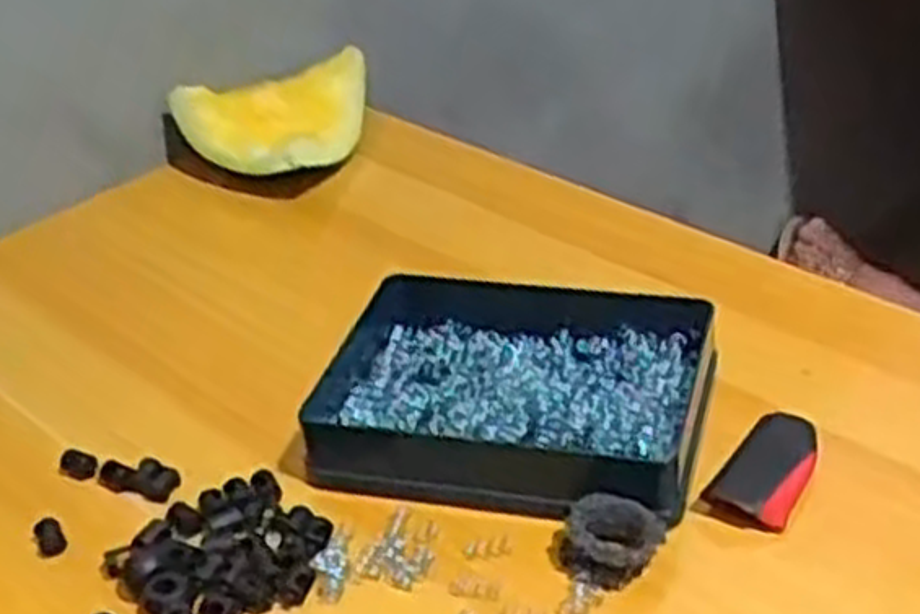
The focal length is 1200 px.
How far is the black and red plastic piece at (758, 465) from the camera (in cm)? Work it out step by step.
Edge pixels: (792, 415), (736, 524)
Actual span: about 4.5 cm
Span in the image = sqrt((792 - 736)^2 + (524 - 415)^2) = 123 px
Distance from the camera = focal length * actual span / span in the image = 1200 * 4.5 / 123 = 43.9 cm
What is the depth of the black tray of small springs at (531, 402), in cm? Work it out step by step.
Edge pixels: (305, 399), (702, 431)
Actual span: about 15.9 cm
Span in the image = sqrt((702 - 305)^2 + (431 - 399)^2) = 398 px
Distance from the camera = focal length * actual span / span in the image = 1200 * 15.9 / 398 = 47.9 cm
